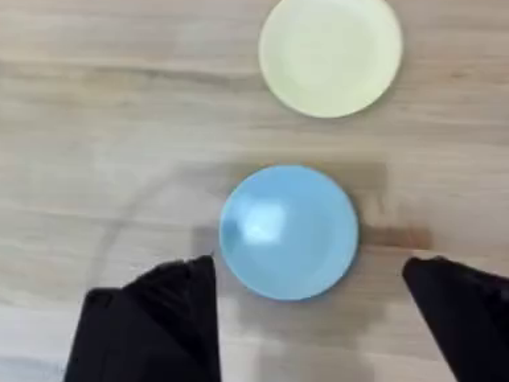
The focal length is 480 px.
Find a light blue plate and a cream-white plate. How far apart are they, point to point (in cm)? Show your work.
Light blue plate: pixel (288, 221), depth ≈ 41.3 cm
Cream-white plate: pixel (329, 48), depth ≈ 40.5 cm
Offset across the image ≈ 14.9 cm
Depth offset = 41.3 − 40.5 = 0.8 cm
Total distance = √(offset across the image² + depth offset²) = √(14.9² + 0.8²) = 14.9 cm
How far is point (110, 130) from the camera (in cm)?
43.5
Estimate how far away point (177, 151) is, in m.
0.43
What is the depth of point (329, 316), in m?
0.41
